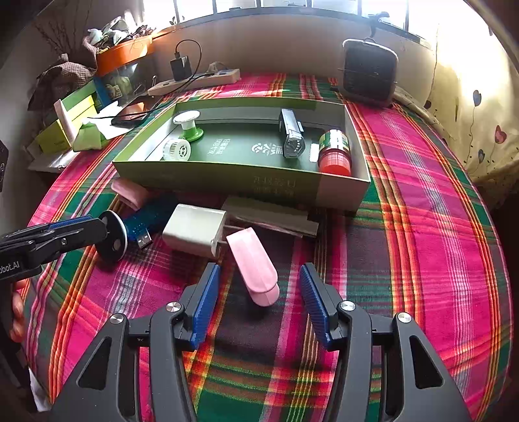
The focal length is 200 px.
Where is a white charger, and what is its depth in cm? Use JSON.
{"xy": [193, 229], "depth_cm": 12.8}
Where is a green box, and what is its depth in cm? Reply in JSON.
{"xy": [246, 123], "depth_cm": 24.8}
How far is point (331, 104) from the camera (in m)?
0.211
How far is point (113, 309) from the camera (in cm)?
11.2
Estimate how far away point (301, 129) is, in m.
0.194
